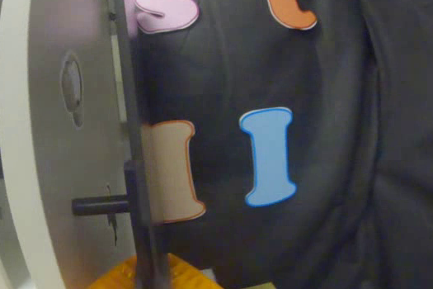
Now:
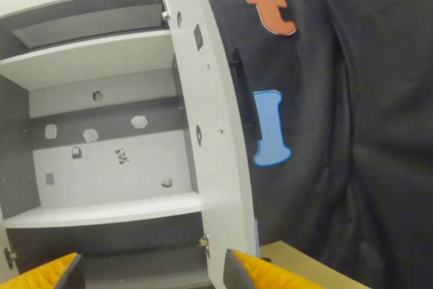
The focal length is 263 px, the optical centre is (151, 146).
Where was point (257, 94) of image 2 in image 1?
[256, 113]
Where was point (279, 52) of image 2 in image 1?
[293, 53]
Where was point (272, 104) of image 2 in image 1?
[278, 126]
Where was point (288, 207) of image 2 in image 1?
[283, 252]
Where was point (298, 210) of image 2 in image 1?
[296, 254]
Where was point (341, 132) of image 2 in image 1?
[363, 162]
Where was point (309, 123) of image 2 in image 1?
[325, 150]
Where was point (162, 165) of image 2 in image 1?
hidden
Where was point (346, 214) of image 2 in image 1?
[353, 255]
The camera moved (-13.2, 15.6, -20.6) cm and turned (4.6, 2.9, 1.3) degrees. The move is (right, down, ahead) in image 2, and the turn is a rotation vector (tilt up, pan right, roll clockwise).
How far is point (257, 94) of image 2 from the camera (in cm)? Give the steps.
In image 1: (256, 113)
Lens distortion: too large to triangulate
Estimated depth: about 88.7 cm
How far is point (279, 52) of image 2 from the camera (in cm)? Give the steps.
In image 1: (293, 53)
Lens distortion: too large to triangulate
Estimated depth: about 88.6 cm
